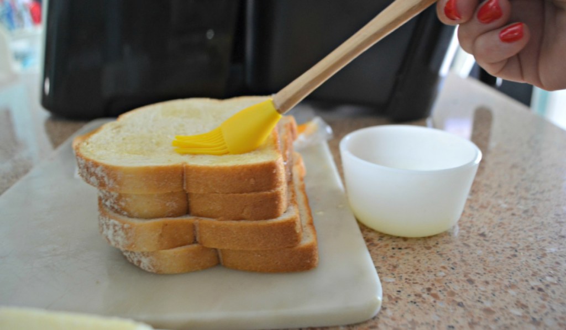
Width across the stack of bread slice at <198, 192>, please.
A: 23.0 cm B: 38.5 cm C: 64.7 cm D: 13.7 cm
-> D
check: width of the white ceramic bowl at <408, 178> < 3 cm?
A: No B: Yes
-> A
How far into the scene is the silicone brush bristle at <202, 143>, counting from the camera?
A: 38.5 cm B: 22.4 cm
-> A
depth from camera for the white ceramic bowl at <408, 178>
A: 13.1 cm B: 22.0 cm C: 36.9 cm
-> C
